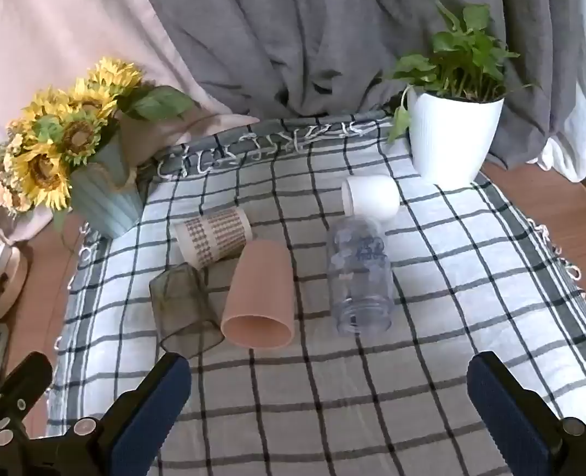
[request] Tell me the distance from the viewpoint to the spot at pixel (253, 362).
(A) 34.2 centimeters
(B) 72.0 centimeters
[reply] (A) 34.2 centimeters
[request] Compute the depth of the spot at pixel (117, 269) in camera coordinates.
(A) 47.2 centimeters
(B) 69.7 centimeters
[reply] (A) 47.2 centimeters
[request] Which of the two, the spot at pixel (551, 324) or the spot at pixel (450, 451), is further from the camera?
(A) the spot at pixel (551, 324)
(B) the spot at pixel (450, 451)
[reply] (A) the spot at pixel (551, 324)
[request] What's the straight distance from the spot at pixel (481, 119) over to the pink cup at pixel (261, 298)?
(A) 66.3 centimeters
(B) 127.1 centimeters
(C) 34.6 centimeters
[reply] (C) 34.6 centimeters
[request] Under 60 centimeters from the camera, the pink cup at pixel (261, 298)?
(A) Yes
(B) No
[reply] (A) Yes
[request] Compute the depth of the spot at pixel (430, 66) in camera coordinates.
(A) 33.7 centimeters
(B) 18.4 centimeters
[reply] (A) 33.7 centimeters
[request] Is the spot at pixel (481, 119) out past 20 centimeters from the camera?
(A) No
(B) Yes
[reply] (B) Yes
